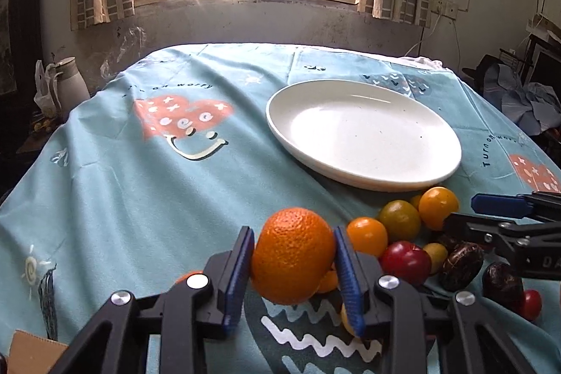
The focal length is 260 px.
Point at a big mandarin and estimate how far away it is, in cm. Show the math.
Pixel: (293, 255)
Edges: (256, 243), (329, 270)
Size in pixels = √((329 - 256)² + (270 - 243)²) = 78 px
True size ≈ 3.3 cm
Distance from the camera = focal length × true size / size in pixels = 260 × 3.3 / 78 = 11.0 cm
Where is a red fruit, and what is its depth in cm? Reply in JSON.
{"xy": [402, 259], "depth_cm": 16.5}
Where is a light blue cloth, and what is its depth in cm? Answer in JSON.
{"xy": [110, 203], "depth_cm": 20.3}
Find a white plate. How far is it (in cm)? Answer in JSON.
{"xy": [366, 136], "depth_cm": 33.5}
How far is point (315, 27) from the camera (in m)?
1.069
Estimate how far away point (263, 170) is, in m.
0.271
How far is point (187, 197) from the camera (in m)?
0.228
